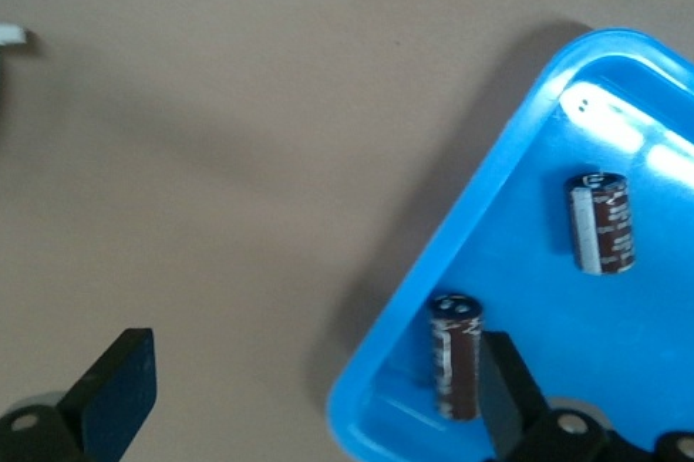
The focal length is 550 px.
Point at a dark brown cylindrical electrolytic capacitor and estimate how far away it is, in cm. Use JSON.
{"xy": [455, 313], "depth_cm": 28.8}
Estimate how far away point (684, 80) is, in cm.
25.4
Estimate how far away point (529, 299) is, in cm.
31.0
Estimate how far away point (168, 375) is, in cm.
32.2
